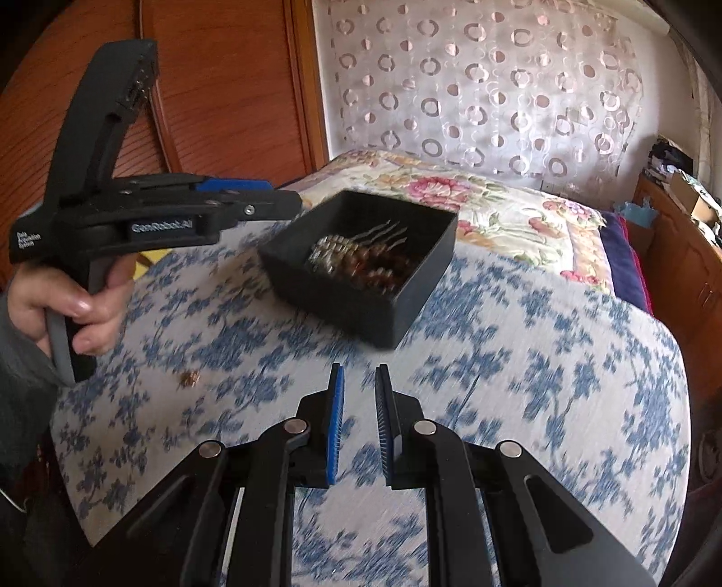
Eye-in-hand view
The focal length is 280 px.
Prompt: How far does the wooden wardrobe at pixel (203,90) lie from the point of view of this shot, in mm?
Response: about 630 mm

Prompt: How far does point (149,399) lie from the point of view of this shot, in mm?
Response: about 180 mm

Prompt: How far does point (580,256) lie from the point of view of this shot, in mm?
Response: about 700 mm

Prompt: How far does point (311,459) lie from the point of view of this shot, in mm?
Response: about 66 mm

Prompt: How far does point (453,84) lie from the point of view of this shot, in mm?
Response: about 1354 mm

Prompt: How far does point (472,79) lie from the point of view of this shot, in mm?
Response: about 1264 mm

